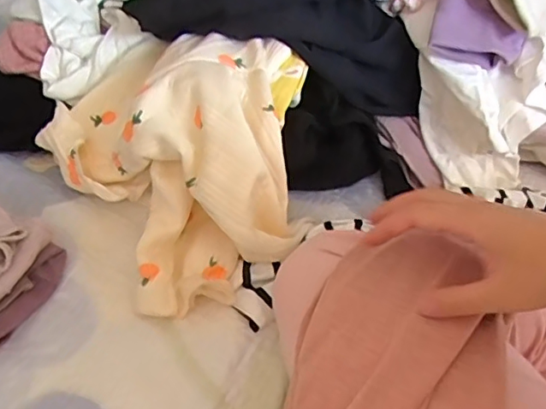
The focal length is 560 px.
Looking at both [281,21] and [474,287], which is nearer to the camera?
[474,287]

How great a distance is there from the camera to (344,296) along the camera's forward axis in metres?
0.424

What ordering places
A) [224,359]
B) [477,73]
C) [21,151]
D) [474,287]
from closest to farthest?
[474,287]
[224,359]
[477,73]
[21,151]

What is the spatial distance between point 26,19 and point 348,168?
21.06 inches

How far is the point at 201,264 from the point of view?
58.7 cm

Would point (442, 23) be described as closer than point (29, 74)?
Yes

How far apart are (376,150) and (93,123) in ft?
1.173

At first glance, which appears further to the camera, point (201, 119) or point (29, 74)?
point (29, 74)

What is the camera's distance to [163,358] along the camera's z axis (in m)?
0.540

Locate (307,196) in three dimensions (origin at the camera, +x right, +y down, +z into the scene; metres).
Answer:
(0.044, -0.010, 0.702)

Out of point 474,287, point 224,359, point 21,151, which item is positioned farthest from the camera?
point 21,151

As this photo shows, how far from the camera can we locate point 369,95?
0.669 metres

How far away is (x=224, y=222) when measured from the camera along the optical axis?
0.552 meters

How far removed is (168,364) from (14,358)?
0.161 meters

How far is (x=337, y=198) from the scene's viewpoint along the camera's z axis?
69.3cm

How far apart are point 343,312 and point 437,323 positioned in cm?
7.0

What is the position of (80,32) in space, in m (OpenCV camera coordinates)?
(-0.280, -0.250, 0.807)

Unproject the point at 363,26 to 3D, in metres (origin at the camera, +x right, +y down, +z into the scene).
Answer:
(0.109, -0.215, 0.671)

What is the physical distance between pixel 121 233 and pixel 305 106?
10.49 inches

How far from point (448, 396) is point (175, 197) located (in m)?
0.348

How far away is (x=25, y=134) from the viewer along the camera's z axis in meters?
0.798

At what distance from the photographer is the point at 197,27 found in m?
0.687

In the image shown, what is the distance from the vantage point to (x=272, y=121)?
1.905 ft
